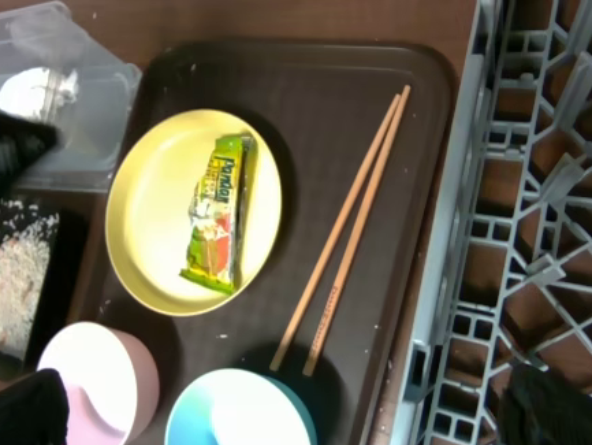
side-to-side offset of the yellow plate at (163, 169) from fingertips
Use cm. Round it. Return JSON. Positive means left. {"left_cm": 11}
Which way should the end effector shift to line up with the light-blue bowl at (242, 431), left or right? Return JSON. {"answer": "left"}
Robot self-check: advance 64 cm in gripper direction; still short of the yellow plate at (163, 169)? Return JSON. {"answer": false}
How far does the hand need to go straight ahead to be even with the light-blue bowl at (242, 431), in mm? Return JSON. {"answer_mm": 190}
